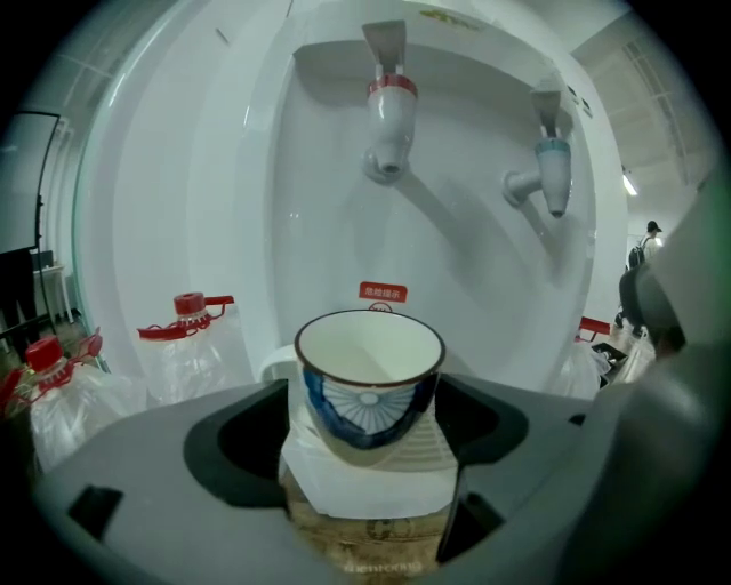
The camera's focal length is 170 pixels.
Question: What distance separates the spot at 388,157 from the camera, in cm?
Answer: 6.1 centimetres, roughly.

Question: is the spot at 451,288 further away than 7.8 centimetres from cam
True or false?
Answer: true

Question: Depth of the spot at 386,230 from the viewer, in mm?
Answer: Approximately 106 millimetres.

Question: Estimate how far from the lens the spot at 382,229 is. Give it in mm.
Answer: Its depth is about 106 millimetres.

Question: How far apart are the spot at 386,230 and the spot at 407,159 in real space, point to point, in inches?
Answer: Roughly 2.0 inches.

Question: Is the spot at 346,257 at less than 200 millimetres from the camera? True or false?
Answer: true

